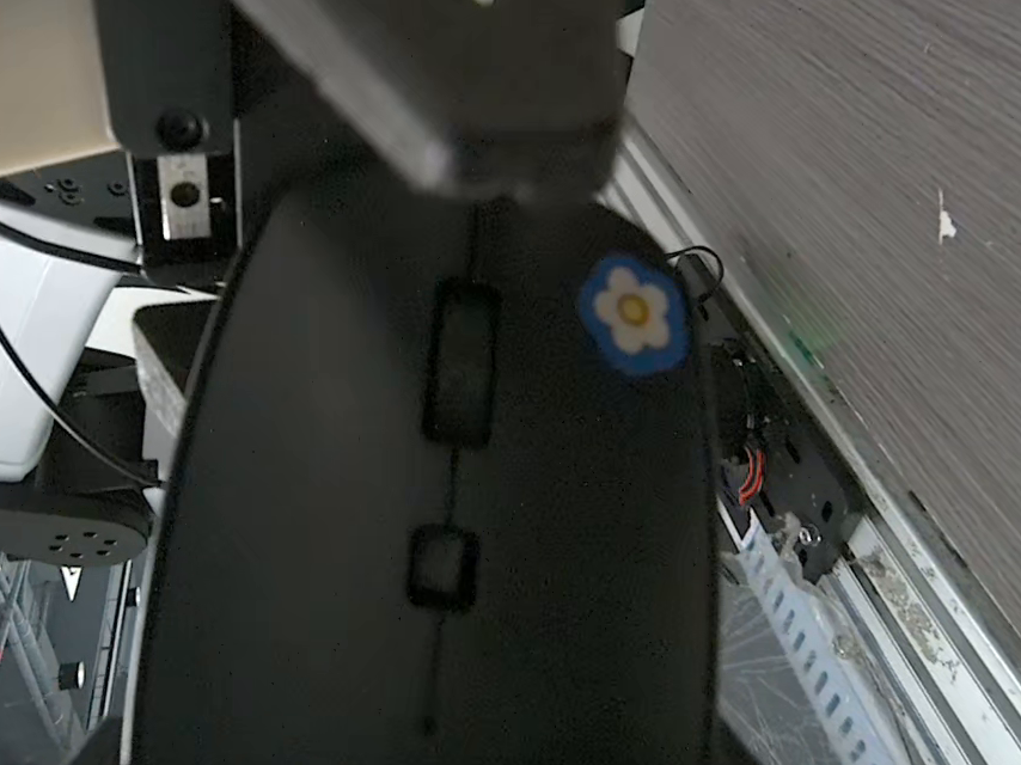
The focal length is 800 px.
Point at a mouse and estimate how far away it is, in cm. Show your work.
Pixel: (419, 716)
Edges: (145, 580), (715, 585)
Span in the image = √((715 - 145)² + (585 - 580)²) = 570 px
True span ≈ 5.5 cm
Depth = focal length · true span / span in the image = 800 · 5.5 / 570 = 7.7 cm
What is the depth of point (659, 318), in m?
0.086
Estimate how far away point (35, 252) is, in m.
0.294
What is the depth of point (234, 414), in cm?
8.0
